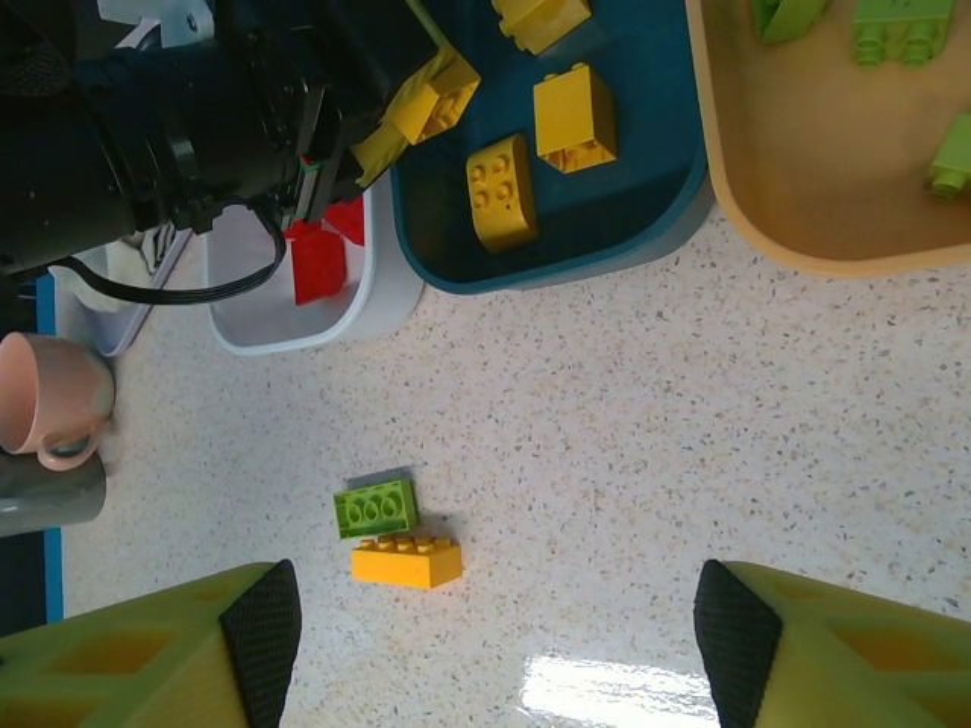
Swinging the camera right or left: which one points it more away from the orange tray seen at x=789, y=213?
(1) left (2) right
(1) left
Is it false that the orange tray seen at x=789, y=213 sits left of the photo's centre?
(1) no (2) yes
(2) yes
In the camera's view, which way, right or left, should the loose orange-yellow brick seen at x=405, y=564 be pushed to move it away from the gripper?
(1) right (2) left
(2) left
